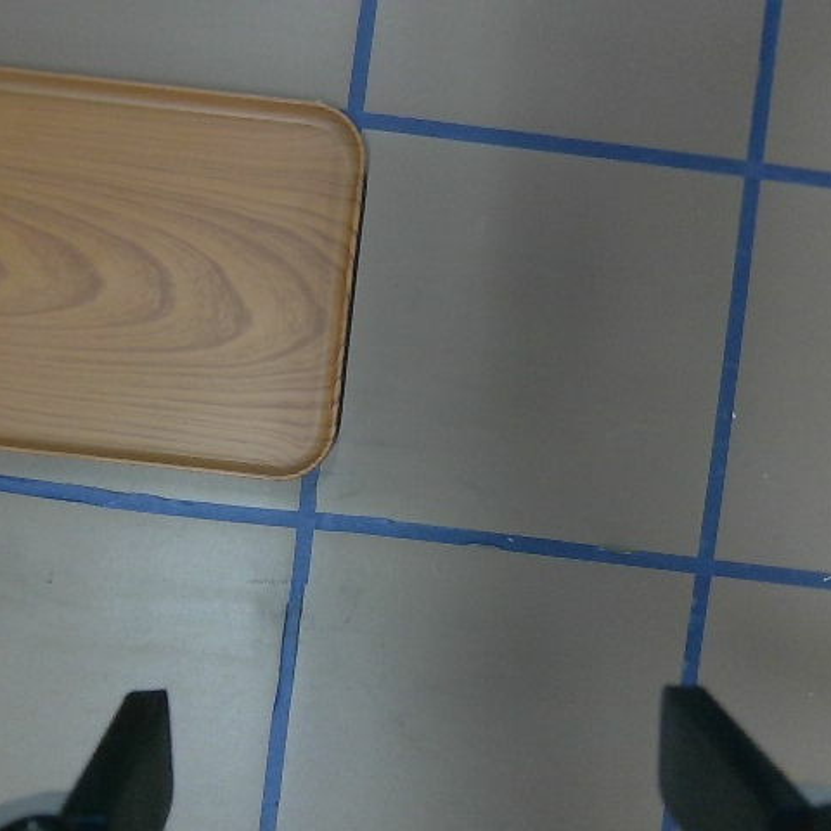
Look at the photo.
### Tell me the horizontal and vertical moves to align the end effector with the tray at (87, 267). Measure in cm. No need to be exact. Reply in plain English.
Depth aside, aligning with the tray at (87, 267) needs a move of 17 centimetres left and 11 centimetres up.

### What is the projected distance from the fingertips to the tray at (87, 267) along the approach direction? Measure in cm. No need to be exact. Reply in plain English.
The approach-axis offset between the TCP and the tray at (87, 267) is 33 centimetres.

